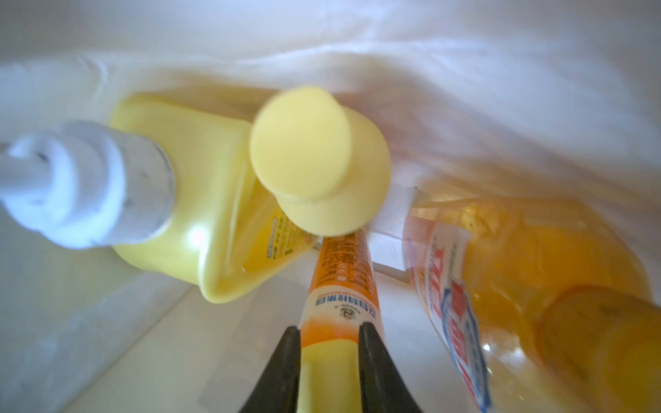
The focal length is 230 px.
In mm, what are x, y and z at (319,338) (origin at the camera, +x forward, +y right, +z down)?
(82, -4, 44)

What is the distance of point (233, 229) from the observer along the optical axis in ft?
0.315

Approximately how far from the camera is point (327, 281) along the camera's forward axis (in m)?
0.109

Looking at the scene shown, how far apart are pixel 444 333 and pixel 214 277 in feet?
0.395

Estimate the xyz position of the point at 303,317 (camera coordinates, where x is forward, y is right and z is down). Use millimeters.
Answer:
(97, -11, 44)

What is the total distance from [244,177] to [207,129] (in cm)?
2.0

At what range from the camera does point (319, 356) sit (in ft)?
0.250

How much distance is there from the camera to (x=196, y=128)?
0.085 metres

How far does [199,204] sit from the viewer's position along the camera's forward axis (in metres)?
0.087

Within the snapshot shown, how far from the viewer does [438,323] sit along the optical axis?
13.3cm

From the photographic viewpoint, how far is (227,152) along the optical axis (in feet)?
0.277

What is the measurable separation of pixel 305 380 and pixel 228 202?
0.064 meters

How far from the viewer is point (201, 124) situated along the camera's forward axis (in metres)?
0.085

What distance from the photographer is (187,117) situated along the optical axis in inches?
3.34

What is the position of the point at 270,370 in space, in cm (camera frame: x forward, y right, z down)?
(6.6, -1.7, 4.4)
